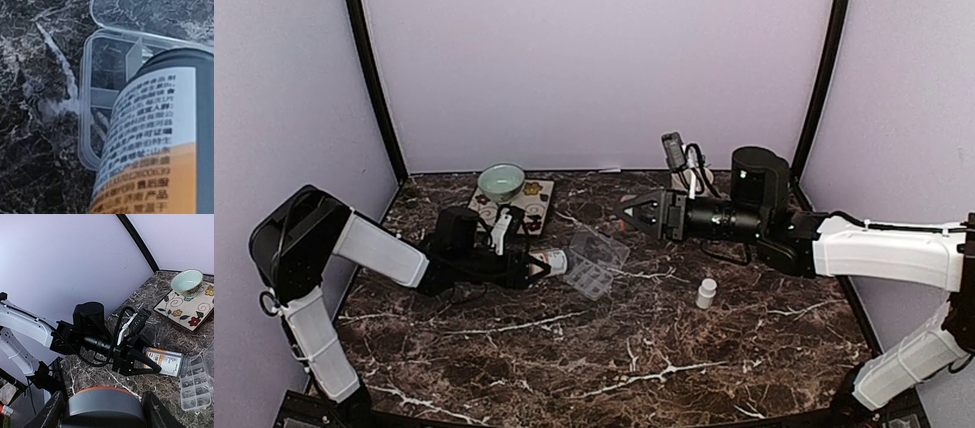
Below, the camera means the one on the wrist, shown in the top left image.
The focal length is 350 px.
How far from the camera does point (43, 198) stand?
143 mm

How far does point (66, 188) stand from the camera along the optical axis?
14.8 centimetres

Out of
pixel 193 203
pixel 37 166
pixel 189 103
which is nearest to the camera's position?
pixel 193 203

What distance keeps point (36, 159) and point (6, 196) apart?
0.021 metres

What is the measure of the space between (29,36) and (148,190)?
117 millimetres

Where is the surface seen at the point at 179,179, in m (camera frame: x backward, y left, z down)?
(-0.075, -0.016, 0.016)

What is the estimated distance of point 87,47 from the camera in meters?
0.171

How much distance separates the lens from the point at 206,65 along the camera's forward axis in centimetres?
10.7

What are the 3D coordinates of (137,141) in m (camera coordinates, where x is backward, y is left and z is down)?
(-0.089, -0.008, 0.009)

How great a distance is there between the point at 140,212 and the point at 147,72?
0.053m

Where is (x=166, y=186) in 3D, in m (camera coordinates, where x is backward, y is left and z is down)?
(-0.074, -0.012, 0.018)

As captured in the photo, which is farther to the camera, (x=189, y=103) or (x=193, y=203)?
(x=189, y=103)

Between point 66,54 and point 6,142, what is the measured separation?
54 millimetres

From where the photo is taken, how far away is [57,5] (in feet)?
0.590

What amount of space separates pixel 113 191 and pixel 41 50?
0.104 metres

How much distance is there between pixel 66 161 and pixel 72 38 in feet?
0.208

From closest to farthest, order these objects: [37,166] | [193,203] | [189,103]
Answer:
[193,203]
[189,103]
[37,166]

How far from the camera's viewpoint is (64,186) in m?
0.148

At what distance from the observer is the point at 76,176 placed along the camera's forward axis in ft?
0.496

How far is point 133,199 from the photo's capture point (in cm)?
7.5

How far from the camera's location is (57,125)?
0.157 m

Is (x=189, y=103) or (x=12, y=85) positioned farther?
(x=12, y=85)
